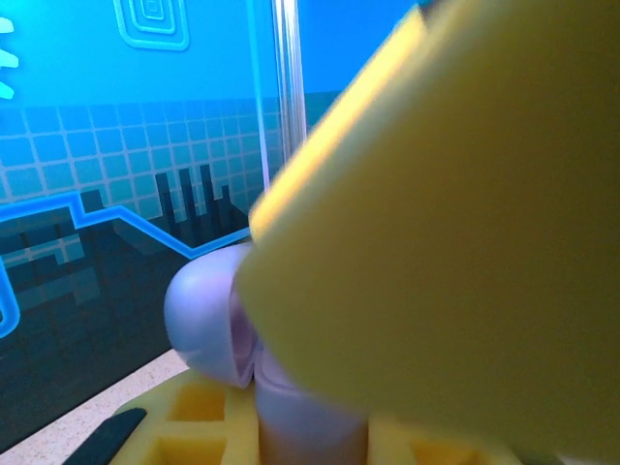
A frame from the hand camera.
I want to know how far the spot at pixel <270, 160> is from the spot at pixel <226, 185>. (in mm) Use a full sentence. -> In the real scene, the spot at pixel <270, 160> and the spot at pixel <226, 185> are separated by 130 mm, point to point.
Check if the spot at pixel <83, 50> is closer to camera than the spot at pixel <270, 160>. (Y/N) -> Y
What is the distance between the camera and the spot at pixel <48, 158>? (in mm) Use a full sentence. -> In camera coordinates, the spot at pixel <48, 158> has a depth of 468 mm.
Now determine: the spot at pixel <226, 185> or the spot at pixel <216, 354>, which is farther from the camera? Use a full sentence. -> Comparing the spot at pixel <226, 185> with the spot at pixel <216, 354>, the object at greater depth is the spot at pixel <226, 185>.
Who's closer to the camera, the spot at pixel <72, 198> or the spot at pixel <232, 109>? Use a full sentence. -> Looking at the spot at pixel <72, 198> and the spot at pixel <232, 109>, what sits nearer the lens is the spot at pixel <72, 198>.
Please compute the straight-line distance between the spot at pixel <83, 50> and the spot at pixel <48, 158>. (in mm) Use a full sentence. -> From the spot at pixel <83, 50> to the spot at pixel <48, 158> it is 147 mm.
